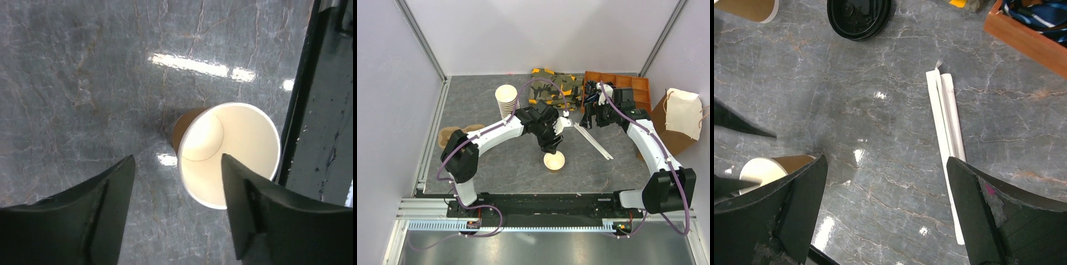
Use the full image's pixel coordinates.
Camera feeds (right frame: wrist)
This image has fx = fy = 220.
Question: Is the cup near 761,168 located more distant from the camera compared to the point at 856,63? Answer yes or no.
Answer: No

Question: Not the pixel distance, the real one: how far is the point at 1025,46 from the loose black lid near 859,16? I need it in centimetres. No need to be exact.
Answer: About 22 centimetres

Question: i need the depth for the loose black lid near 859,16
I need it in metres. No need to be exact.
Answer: About 0.31 metres

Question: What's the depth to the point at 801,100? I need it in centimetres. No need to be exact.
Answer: About 36 centimetres

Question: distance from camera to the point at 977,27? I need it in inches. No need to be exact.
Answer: About 11 inches

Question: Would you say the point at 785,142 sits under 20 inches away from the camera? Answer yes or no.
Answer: Yes

